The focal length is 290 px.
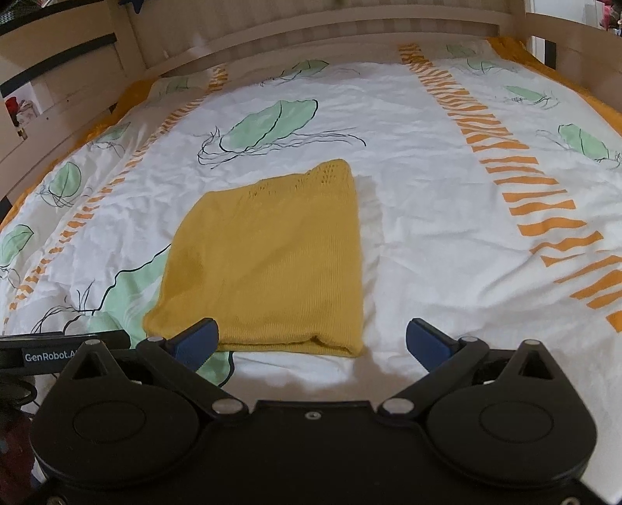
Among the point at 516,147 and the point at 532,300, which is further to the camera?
the point at 516,147

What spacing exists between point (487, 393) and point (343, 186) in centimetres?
23.9

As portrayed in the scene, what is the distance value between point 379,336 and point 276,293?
0.260 ft

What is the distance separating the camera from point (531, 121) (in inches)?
14.40

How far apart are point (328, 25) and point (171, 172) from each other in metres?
0.971

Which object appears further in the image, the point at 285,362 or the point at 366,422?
the point at 285,362

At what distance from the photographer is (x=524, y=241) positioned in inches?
8.53

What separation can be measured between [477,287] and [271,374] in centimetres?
16.5

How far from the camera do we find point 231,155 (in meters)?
0.502

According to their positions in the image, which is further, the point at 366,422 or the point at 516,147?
the point at 516,147

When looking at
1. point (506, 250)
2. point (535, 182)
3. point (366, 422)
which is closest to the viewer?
point (366, 422)

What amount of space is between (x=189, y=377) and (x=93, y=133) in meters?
1.193

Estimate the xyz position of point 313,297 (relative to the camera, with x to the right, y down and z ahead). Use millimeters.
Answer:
(-1, 29, 198)

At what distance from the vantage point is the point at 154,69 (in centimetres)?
106.0

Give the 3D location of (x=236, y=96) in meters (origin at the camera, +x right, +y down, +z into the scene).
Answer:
(-0.258, -0.520, 0.828)

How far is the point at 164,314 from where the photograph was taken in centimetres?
20.7

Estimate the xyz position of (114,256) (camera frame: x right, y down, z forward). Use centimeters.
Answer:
(-28.6, 0.3, 34.3)

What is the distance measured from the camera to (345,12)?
0.859 meters

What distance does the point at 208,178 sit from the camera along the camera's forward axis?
44.2 centimetres

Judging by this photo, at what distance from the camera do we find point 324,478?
3.8 centimetres

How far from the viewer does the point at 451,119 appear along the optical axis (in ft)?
1.352

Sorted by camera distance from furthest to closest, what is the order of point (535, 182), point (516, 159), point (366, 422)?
point (516, 159) > point (535, 182) > point (366, 422)

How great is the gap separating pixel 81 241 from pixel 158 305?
0.369 m
